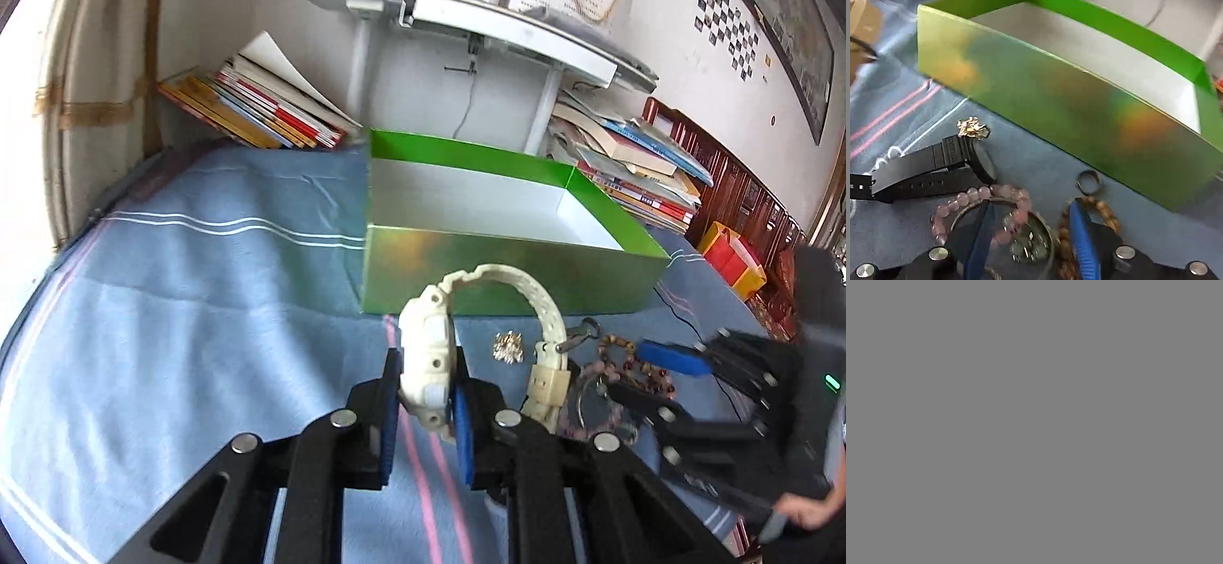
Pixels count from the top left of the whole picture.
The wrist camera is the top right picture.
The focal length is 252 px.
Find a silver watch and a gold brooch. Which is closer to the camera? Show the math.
Silver watch: pixel (1032, 244), depth: about 13.5 cm
Gold brooch: pixel (973, 126), depth: about 18.4 cm
Compare the depths: 13.5 < 18.4
Closer: silver watch
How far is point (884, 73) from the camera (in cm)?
22.0
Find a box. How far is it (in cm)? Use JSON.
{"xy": [1077, 97], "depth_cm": 16.4}
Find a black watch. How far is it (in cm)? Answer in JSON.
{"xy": [938, 166], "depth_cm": 13.3}
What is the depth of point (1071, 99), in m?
0.167
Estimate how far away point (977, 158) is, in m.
0.142
